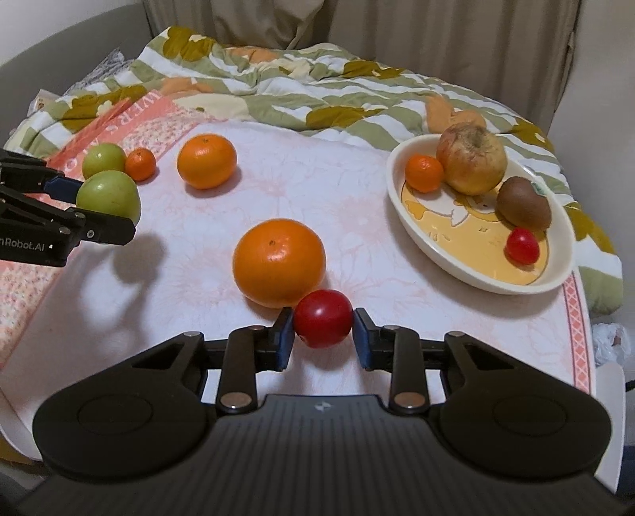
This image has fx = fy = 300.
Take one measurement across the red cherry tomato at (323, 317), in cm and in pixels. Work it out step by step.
True span ≈ 2.9 cm
Edge pixels: (323, 289), (323, 348)
Apparent span = 348 − 289 = 59 px
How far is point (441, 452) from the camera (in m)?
0.040
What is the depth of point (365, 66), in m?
1.016
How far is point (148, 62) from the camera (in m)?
0.860
